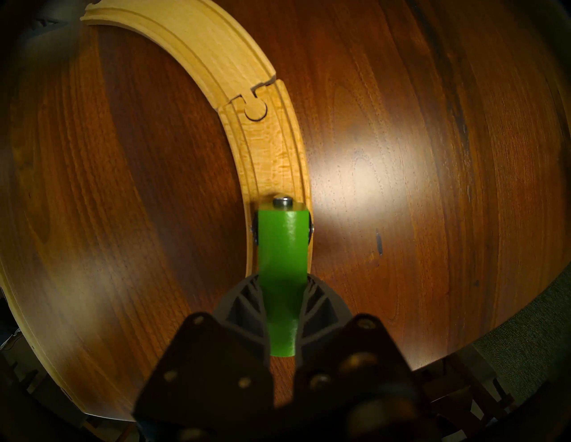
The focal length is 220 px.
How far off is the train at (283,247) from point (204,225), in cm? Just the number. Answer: 6.7
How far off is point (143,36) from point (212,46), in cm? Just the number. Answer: 5.7
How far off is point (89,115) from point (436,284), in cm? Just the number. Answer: 27.9
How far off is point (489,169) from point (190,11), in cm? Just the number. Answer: 22.5
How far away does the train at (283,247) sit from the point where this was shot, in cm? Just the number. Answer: 9.6
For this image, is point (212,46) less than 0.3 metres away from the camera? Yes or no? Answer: yes
